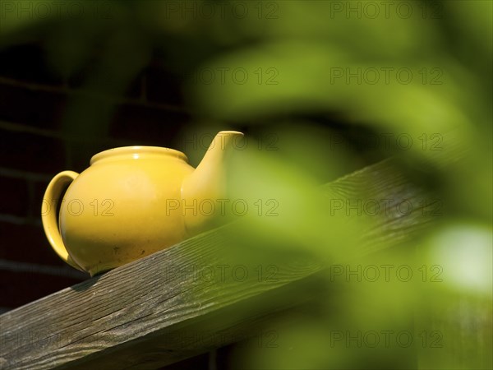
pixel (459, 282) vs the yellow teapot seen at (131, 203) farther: The yellow teapot seen at (131, 203)
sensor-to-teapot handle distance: 1.59 m
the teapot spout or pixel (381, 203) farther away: The teapot spout
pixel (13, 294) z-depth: 1.97 m
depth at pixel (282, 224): 0.78 m
